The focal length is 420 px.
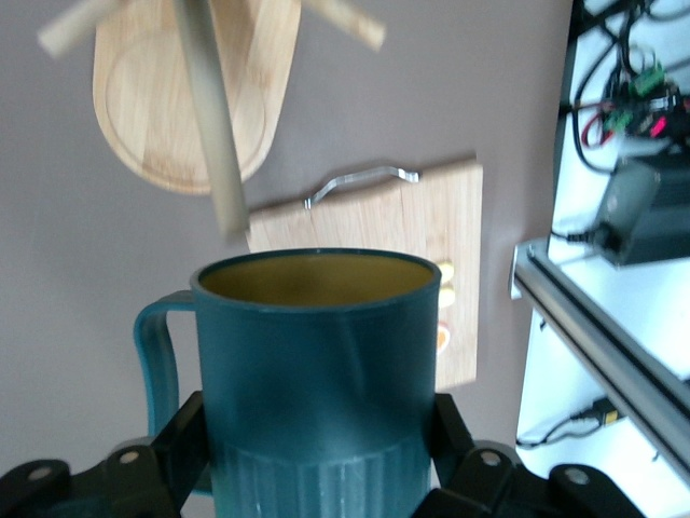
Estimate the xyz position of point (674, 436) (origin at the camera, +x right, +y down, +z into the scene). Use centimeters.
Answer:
(23.9, 12.7, 30.5)

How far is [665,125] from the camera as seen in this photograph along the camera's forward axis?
0.42 metres

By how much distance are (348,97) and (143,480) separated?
0.33 meters

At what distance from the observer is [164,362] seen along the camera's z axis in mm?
162

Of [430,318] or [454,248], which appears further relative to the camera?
[454,248]

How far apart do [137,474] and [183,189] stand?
302mm

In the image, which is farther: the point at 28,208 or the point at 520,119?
the point at 520,119

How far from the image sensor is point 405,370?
0.12 metres

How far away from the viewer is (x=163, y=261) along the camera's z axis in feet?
1.35

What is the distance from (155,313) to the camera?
147 mm

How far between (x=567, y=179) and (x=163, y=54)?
1.375ft

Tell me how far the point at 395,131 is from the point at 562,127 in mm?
183

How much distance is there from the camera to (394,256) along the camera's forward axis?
161 mm

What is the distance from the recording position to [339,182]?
398mm

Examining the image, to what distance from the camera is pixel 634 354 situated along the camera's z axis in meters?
0.36

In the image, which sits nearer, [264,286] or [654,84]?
[264,286]

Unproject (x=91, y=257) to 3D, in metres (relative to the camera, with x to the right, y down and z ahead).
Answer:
(-0.243, -0.006, 0.393)

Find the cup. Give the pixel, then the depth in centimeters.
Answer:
[318, 368], 10.4 centimeters
